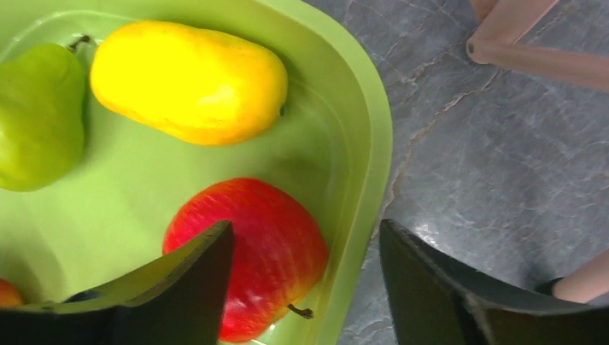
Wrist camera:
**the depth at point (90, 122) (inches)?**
approximately 9.9 inches

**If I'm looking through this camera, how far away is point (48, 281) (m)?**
approximately 0.252 meters

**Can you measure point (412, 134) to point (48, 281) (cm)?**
approximately 26.2 centimeters

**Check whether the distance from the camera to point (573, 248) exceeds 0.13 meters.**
yes

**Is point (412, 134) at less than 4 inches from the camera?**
no

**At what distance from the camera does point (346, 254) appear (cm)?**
approximately 14.6 centimeters

